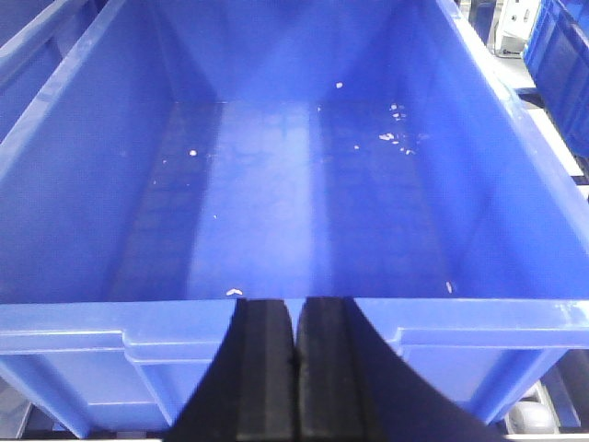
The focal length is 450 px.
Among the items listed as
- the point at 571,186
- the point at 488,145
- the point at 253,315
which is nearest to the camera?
the point at 253,315

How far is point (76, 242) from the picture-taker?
0.362m

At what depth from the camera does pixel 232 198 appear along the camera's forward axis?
51.0cm

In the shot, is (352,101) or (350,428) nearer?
(350,428)

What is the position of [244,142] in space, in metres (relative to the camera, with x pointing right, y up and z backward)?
(-0.069, 0.082, -0.585)

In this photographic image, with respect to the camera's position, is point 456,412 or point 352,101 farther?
point 352,101

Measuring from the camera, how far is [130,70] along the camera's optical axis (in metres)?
0.485

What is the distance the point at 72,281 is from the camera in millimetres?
352

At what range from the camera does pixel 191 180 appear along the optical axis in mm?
533

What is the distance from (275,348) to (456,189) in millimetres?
362

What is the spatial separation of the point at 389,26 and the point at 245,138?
230mm

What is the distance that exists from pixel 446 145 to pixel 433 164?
42mm

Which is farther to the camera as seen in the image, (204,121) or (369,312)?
(204,121)

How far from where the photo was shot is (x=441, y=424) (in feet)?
0.218

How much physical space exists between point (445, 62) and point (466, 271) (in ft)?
0.665

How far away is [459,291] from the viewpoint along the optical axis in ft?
1.323

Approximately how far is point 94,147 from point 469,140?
1.046ft

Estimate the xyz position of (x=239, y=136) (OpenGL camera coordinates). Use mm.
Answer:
(-75, 90, -592)

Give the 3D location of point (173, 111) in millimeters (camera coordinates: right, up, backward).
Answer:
(-170, 129, -627)

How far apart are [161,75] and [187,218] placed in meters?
0.213

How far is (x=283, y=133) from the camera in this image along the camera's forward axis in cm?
59.7

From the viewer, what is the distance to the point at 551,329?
204 mm

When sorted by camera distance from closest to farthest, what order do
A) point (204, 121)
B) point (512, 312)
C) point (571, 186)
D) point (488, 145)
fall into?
point (512, 312), point (571, 186), point (488, 145), point (204, 121)
